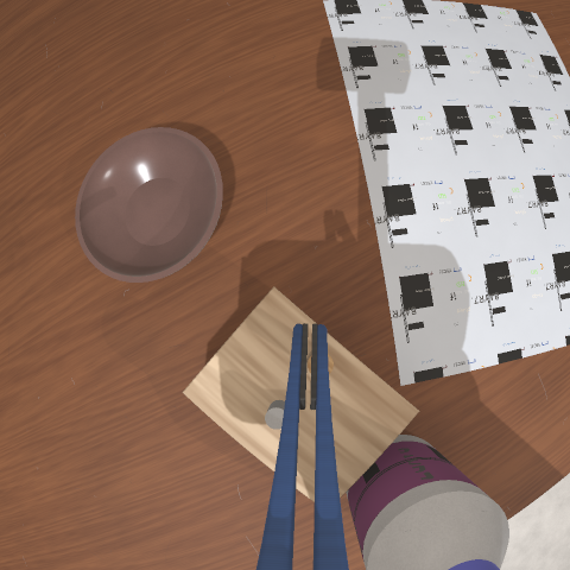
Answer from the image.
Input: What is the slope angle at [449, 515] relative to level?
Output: 54 degrees
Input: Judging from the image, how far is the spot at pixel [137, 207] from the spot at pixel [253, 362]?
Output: 13.1 centimetres
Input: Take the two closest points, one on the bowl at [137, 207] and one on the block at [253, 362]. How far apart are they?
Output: 4.6 centimetres
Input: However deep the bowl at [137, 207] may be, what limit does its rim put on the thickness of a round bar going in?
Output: 9.0 centimetres
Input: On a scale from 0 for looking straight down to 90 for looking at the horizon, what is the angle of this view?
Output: 7 degrees
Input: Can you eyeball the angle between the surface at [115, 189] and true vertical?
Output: 55 degrees
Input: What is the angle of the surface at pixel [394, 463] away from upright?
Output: 0 degrees
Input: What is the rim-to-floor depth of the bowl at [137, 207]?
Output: 2.2 centimetres
